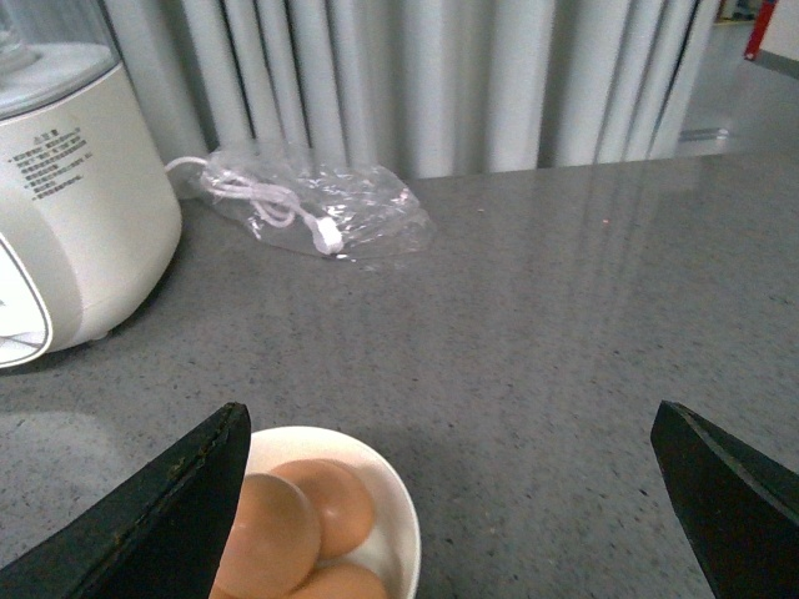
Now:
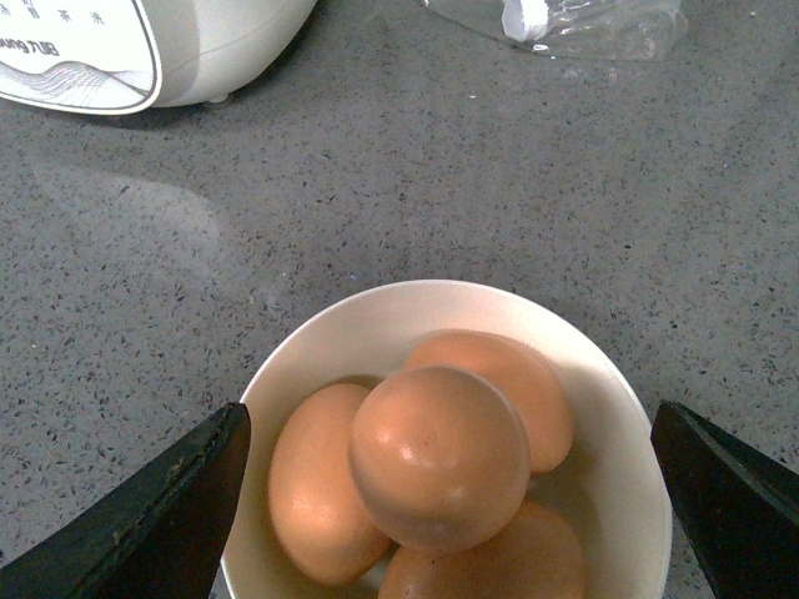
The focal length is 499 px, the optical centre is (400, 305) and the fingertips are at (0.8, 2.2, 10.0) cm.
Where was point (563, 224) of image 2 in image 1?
[369, 374]
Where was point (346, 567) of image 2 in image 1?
out of view
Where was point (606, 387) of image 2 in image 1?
[387, 480]
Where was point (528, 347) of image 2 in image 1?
[337, 461]
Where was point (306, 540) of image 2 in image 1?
out of view
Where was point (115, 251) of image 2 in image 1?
[14, 475]
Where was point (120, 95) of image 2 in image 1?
[16, 351]
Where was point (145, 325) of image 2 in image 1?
[44, 528]
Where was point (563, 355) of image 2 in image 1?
[359, 462]
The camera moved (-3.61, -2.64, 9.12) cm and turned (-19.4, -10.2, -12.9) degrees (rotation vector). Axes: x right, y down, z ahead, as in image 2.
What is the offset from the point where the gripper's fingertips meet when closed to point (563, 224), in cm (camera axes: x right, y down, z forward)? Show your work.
Same point in image 1: (369, 374)
Lens distortion: small
Corrected for the turn = (369, 374) rotated by (19.4, 10.2, 12.9) degrees = (463, 206)
Disparity in x = 463 − 563 = -100 px
Pixels from centre = 463 − 400 = 63 px
Depth = (focal length × move right − pixels from centre × move ahead) / disparity = (499 × (-3.61) − 63 × 9.12) / (-100) = (-1801.39 − 574.56) / (-100) = -2375.95 / (-100) = 23.8 cm
Right of the camera = (x − centre x) × depth / focal length = (563 − 400) × 23.8 / 499 = 7.8 cm
Down from the camera = (y − centre y) × depth / focal length = (224 − 305) × 23.8 / 499 = -3.9 cm
From the fingertips = (right, down, depth) − fingertips = (7.8, -3.9, 23.8) − (0.8, 2.2, 10.0) = (7.0, -6.1, 13.8) cm
Is that point where the fingertips would close? no
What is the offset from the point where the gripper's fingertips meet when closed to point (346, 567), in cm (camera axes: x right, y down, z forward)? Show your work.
Same point in image 1: out of view, so can't triangulate
Estimated depth ≈ 12.9 cm
Right of the camera = (x − centre x) × depth / focal length = (346 − 400) × 12.9 / 499 = -1.4 cm
Down from the camera = (y − centre y) × depth / focal length = (567 − 305) × 12.9 / 499 = 6.8 cm
From the fingertips = (right, down, depth) − fingertips = (-1.4, 6.8, 12.9) − (0.8, 2.2, 10.0) = (-2.2, 4.6, 2.9) cm
Is that point where the fingertips would close? no
